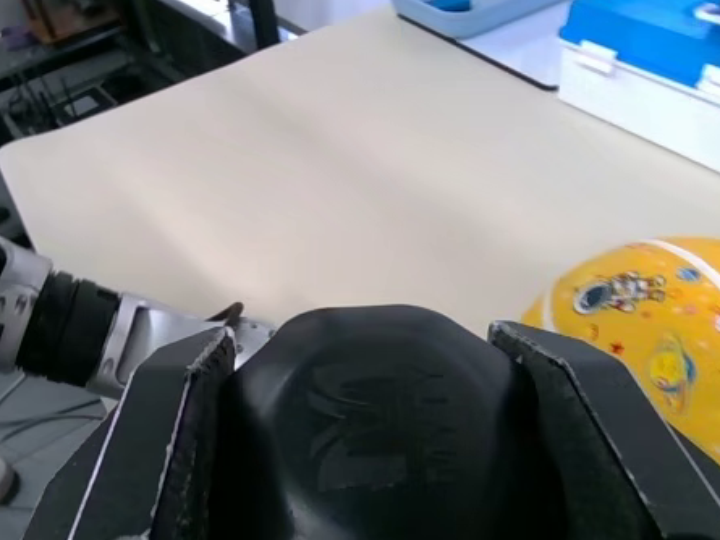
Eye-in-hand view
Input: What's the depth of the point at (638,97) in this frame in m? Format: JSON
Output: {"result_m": 0.576}
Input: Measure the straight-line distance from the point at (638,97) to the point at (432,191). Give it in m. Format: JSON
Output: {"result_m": 0.191}
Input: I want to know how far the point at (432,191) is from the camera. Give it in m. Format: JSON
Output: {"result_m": 0.574}
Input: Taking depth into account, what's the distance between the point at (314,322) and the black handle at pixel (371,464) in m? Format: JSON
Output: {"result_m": 0.022}
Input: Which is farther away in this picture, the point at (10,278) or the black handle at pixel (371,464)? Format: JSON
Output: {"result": "point at (10,278)"}
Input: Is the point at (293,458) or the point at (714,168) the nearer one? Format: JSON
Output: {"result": "point at (293,458)"}
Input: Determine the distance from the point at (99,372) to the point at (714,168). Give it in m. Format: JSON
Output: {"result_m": 0.500}
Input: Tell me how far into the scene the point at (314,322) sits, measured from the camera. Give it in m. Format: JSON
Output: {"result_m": 0.086}
